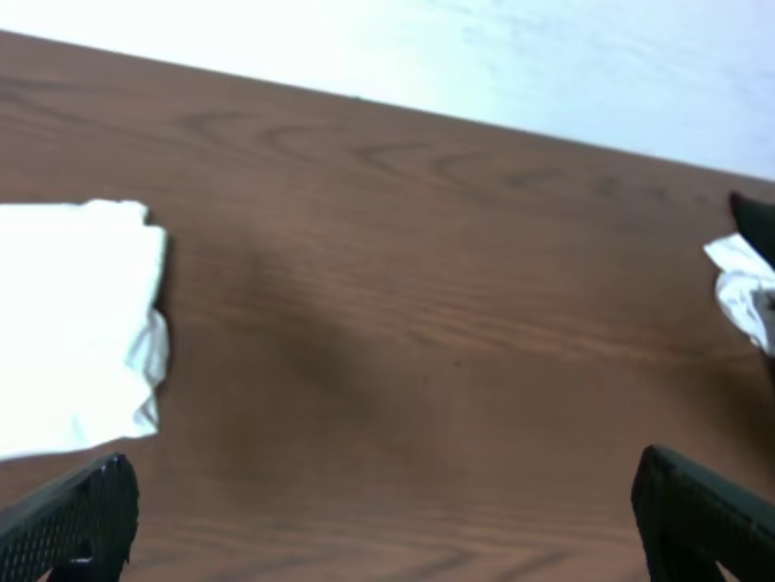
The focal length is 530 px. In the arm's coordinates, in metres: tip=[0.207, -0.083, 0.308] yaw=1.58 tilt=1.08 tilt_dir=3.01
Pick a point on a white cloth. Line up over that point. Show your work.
White cloth: pixel (21, 377)
Going straight down, the gripper lands: below the picture
Gap right in the picture: about -0.164 m
Gap up in the picture: about 0.118 m
Picture right, in the arm's axes = (cos(yaw), sin(yaw)) = (cos(1.58), sin(1.58)) = (-0.009, 1.000)
Picture up, in the arm's axes = (-sin(yaw), cos(yaw)) = (-1.000, -0.009)
Move = gap right * picture right + gap up * picture up = -0.164 * (-0.009, 1.000) + 0.118 * (-1.000, -0.009) = (-0.117, -0.165) m
Goal = tip + move = (0.207, -0.083) + (-0.117, -0.165) = (0.090, -0.248) m
Length of the move = sqrt((-0.117)^2 + (-0.165)^2) = 0.202 m
Lined up already (within 0.02 m)? 0.202 >= 0.02, so no
